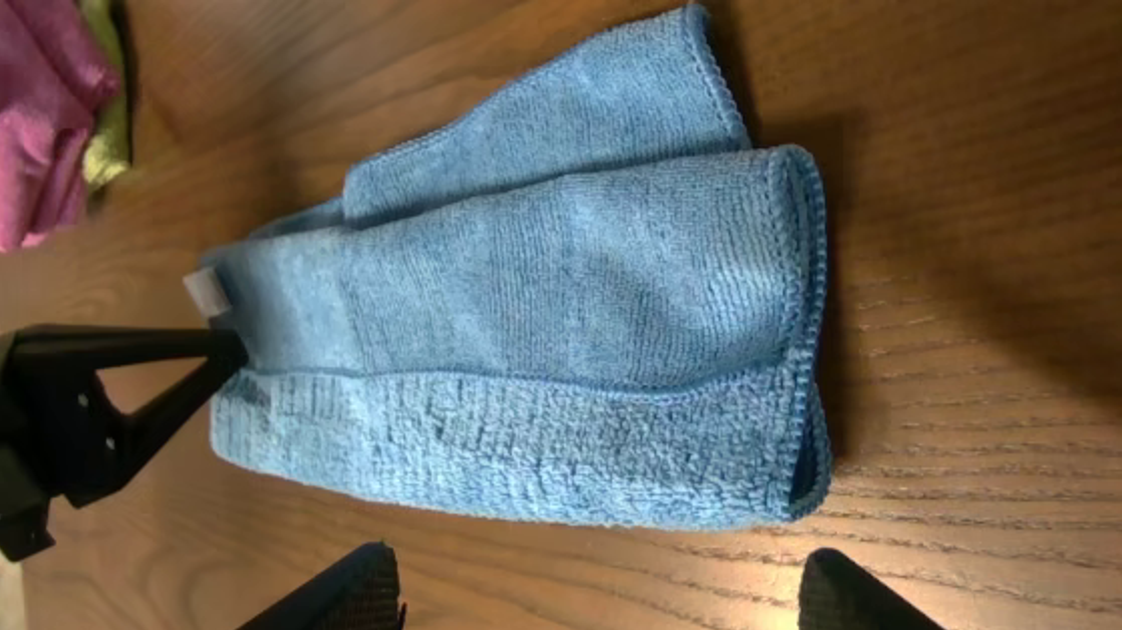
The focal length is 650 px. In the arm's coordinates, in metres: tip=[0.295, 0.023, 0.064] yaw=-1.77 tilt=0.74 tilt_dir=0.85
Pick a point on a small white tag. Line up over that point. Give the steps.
Small white tag: pixel (203, 283)
Going straight down, the gripper lands at: (744, 515)
Gap right in the image ≈ -0.274 m
Gap up in the image ≈ 0.052 m
Image right, in the arm's axes = (cos(yaw), sin(yaw)) = (cos(-1.77), sin(-1.77)) = (-0.198, -0.980)
Image up, in the arm's axes = (-sin(yaw), cos(yaw)) = (0.980, -0.198)
Move = gap right * image right + gap up * image up = -0.274 * (-0.198, -0.980) + 0.052 * (0.980, -0.198) = (0.105, 0.258) m
New position = tip + move = (0.295, 0.023) + (0.105, 0.258) = (0.400, 0.281) m
Length of the move = sqrt(0.105^2 + 0.258^2) = 0.279 m
Lined up already (within 0.02 m)? 0.279 >= 0.02, so no
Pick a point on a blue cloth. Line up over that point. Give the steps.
Blue cloth: pixel (532, 350)
Going straight down, the gripper lands at: (744, 515)
Gap right in the image ≈ -0.077 m
Gap up in the image ≈ 0.029 m
Image right, in the arm's axes = (cos(yaw), sin(yaw)) = (cos(-1.77), sin(-1.77)) = (-0.198, -0.980)
Image up, in the arm's axes = (-sin(yaw), cos(yaw)) = (0.980, -0.198)
Move = gap right * image right + gap up * image up = -0.077 * (-0.198, -0.980) + 0.029 * (0.980, -0.198) = (0.044, 0.070) m
New position = tip + move = (0.295, 0.023) + (0.044, 0.070) = (0.339, 0.093) m
Length of the move = sqrt(0.044^2 + 0.070^2) = 0.083 m
Lined up already (within 0.02 m)? 0.083 >= 0.02, so no
